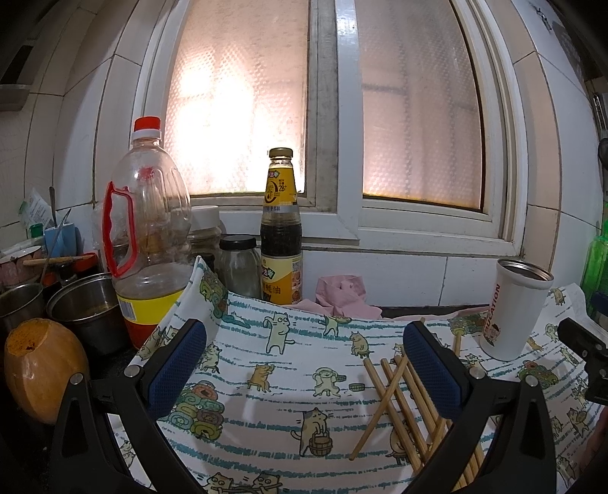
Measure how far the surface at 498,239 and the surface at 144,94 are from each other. Around 81 cm.
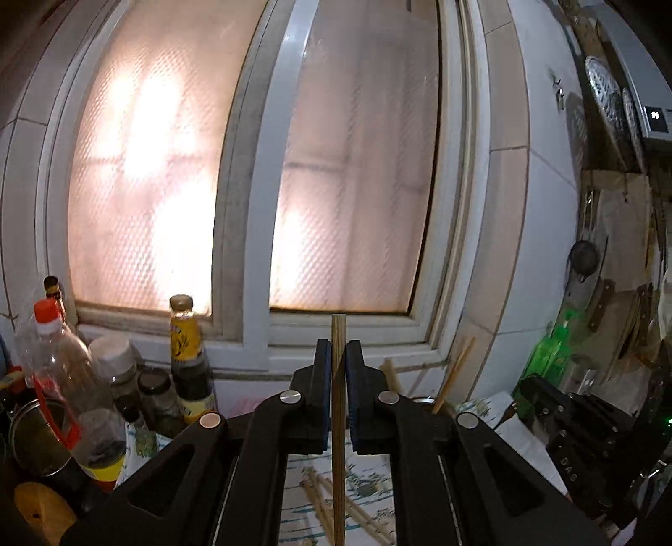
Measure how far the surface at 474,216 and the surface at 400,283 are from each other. Around 20 cm.
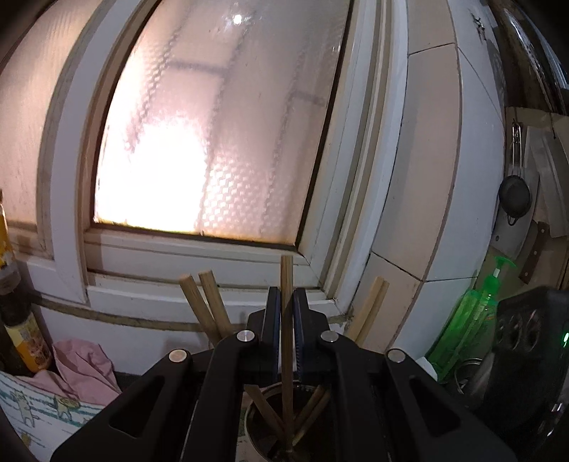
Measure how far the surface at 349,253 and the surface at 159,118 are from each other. Around 32 cm.
